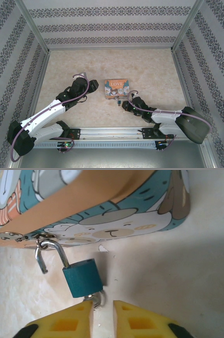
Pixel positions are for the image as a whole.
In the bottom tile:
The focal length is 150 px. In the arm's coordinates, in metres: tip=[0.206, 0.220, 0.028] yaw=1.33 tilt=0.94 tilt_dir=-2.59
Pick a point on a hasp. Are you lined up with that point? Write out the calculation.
Hasp: at (11, 236)
Where the gripper would land, going straight down: (122, 303)
Offset right in the picture ≈ -0.033 m
Offset up in the picture ≈ 0.043 m
Picture right, in the arm's axes = (cos(yaw), sin(yaw)) = (cos(1.33), sin(1.33)) = (0.238, 0.971)
Picture up, in the arm's axes = (-sin(yaw), cos(yaw)) = (-0.971, 0.238)
Move = offset right × picture right + offset up × picture up = -0.033 × (0.238, 0.971) + 0.043 × (-0.971, 0.238) = (-0.050, -0.022) m
Target = tip + move = (0.206, 0.220) + (-0.050, -0.022) = (0.156, 0.198) m
Distance to move = √((-0.050)² + (-0.022)²) = 0.055 m
Lined up (within 0.02 m)? 0.055 ≥ 0.02, so no
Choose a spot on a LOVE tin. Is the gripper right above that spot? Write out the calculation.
LOVE tin: at (106, 202)
Where the gripper would land, going straight down: (122, 303)
Offset right in the picture ≈ 0.034 m (measured parallel to the ground, though from here the point appears left of the landing spot)
Offset up in the picture ≈ 0.044 m
Picture right, in the arm's axes = (cos(yaw), sin(yaw)) = (cos(1.33), sin(1.33)) = (0.238, 0.971)
Picture up, in the arm's axes = (-sin(yaw), cos(yaw)) = (-0.971, 0.238)
Move = offset right × picture right + offset up × picture up = 0.034 × (0.238, 0.971) + 0.044 × (-0.971, 0.238) = (-0.035, 0.043) m
Target = tip + move = (0.206, 0.220) + (-0.035, 0.043) = (0.171, 0.263) m
Distance to move = √((-0.035)² + 0.043²) = 0.055 m
Lined up (within 0.02 m)? 0.055 ≥ 0.02, so no
